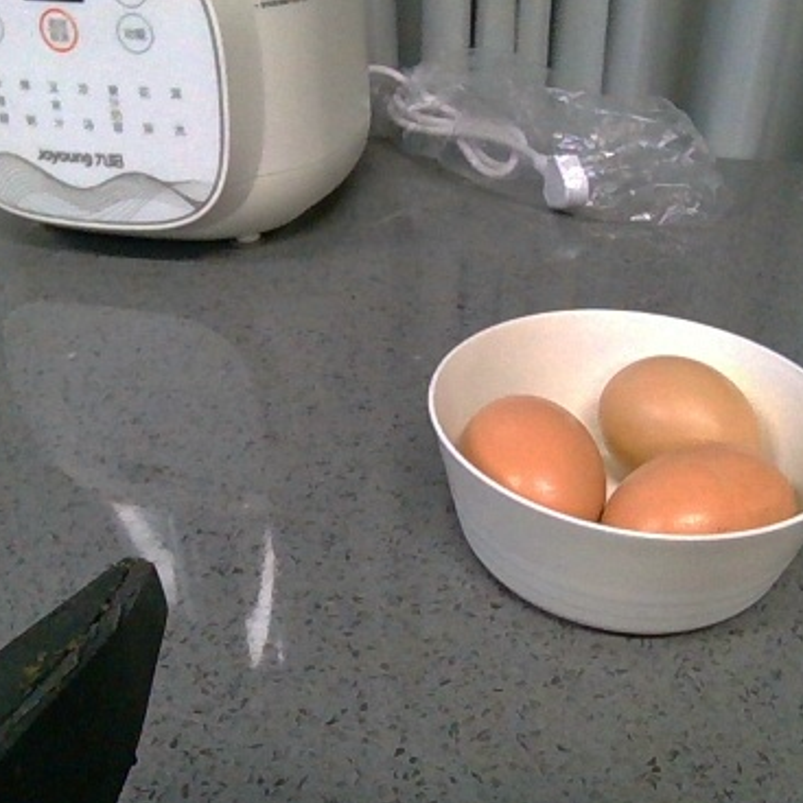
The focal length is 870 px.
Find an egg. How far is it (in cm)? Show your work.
Location: (524, 440)
Edge pixels: (472, 416), (605, 483)
Apparent size = √((605 − 472)² + (483 − 416)²) = 149 px
Actual size ≈ 4.3 cm
Depth = focal length × actual size / apparent size = 870 × 4.3 / 149 = 25.1 cm
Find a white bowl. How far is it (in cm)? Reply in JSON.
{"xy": [600, 576], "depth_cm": 21.4}
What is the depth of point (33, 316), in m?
0.40
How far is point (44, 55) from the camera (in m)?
0.39
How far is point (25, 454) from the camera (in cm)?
30.4
